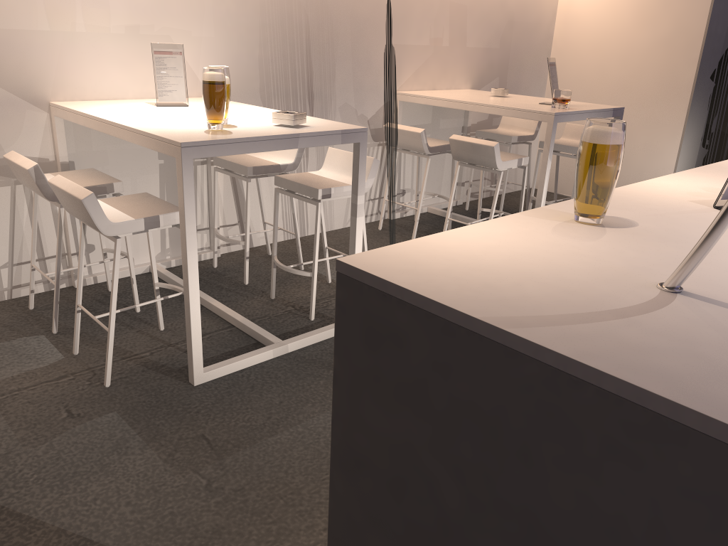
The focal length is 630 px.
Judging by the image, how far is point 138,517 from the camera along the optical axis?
2.07 metres

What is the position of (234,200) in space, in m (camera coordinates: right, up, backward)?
(-0.92, 0.52, -4.46)

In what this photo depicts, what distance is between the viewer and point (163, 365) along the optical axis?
3.00m

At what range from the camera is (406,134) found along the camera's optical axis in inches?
189

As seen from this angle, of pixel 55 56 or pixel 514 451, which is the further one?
pixel 55 56

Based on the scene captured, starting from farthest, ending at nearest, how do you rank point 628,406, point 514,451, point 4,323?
point 4,323
point 514,451
point 628,406

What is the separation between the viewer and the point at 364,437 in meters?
1.29

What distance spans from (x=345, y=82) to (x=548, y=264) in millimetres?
3885

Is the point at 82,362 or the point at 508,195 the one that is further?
the point at 508,195

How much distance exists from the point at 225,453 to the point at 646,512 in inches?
72.0

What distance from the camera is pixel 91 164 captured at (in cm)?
372

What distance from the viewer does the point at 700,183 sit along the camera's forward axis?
6.95 ft

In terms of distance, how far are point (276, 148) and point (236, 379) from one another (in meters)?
1.07

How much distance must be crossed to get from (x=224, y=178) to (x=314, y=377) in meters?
1.95

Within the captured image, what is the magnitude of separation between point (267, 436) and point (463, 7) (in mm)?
4379

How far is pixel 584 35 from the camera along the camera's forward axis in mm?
6277

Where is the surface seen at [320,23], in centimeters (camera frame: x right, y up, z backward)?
(-31, 179, -452)

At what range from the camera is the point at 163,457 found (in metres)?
2.36

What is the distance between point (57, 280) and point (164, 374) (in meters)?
0.80

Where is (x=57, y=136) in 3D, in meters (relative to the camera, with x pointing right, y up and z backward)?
(-1.70, 0.76, -3.50)

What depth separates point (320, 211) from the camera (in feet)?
11.0

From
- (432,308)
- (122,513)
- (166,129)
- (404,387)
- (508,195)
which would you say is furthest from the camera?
(508,195)

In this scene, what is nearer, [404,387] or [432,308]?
[432,308]
